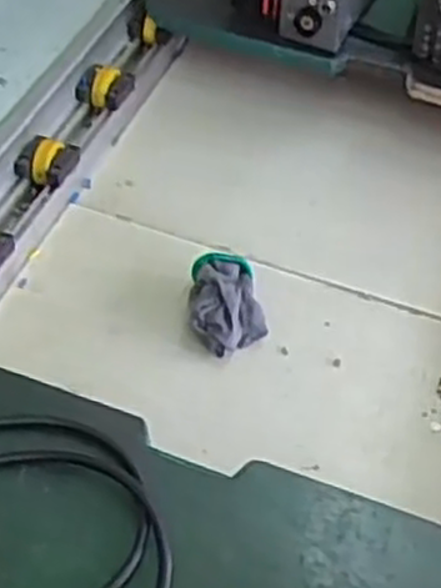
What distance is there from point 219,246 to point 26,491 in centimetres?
40.1

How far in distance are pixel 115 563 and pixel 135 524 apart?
32mm

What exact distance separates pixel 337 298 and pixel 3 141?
37.9 centimetres

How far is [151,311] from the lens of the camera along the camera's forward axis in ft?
3.019

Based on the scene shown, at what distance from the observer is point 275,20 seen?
110.4 centimetres

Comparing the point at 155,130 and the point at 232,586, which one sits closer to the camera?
the point at 232,586

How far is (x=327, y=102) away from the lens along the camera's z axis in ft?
3.731

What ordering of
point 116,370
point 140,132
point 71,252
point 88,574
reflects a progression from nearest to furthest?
point 88,574
point 116,370
point 71,252
point 140,132

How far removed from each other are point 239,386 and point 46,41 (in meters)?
0.471

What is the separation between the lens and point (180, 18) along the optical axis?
1119 millimetres

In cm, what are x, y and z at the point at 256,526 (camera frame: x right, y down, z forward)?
(2.6, 16.9, 67.5)

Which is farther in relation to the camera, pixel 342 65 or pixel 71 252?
pixel 342 65

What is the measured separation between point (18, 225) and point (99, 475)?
36.1 cm

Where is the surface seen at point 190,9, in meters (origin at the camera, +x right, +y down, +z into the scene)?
(-0.036, -0.329, 1.115)

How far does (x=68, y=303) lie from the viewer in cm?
90.5

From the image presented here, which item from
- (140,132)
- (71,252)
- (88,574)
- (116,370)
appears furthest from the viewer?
(140,132)

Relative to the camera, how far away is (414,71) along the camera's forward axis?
1080mm

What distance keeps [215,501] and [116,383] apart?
17.9cm

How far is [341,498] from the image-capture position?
69.5cm

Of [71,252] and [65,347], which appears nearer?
[65,347]

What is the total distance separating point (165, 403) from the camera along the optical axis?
82.1cm

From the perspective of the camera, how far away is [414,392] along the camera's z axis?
871mm

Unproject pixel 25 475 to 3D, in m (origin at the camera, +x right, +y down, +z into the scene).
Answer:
(-0.143, 0.133, 0.675)
